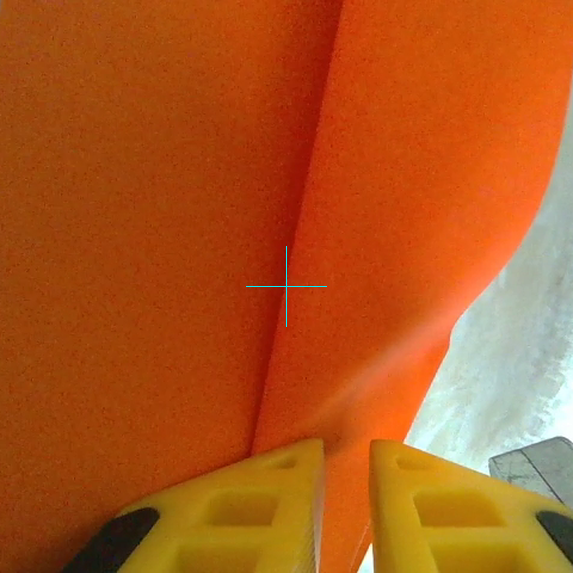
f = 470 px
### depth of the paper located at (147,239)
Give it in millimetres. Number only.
58

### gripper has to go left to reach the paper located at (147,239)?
yes

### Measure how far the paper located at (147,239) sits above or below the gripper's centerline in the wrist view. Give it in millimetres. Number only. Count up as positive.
+52

